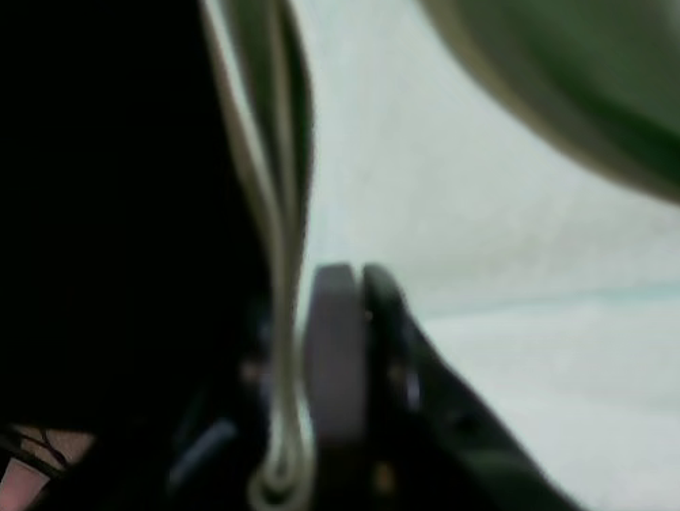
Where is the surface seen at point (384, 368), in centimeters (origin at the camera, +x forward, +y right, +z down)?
(9.7, 0.6, 1.5)

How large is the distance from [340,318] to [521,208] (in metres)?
0.049

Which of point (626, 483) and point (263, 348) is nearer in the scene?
point (263, 348)

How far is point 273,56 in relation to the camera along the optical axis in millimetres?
126

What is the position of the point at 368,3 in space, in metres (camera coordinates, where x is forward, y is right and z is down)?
(0.139, 0.005, -0.044)

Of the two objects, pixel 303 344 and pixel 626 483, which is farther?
pixel 626 483

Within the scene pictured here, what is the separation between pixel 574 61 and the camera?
14.1 cm

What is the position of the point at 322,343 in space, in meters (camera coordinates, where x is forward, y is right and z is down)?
(0.103, -0.002, 0.013)

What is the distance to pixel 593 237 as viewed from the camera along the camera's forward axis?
13.8 centimetres

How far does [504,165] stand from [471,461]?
0.074 metres

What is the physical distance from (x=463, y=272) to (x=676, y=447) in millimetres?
57

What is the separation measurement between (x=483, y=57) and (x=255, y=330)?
7.1 cm

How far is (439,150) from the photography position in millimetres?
138

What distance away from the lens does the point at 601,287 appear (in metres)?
0.141

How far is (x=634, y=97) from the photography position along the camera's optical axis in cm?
14.2

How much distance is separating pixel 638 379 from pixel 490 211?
4.5 centimetres

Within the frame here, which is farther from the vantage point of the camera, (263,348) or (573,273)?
(573,273)

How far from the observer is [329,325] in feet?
0.345

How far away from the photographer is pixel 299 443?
96 millimetres

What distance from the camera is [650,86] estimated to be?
5.57 inches
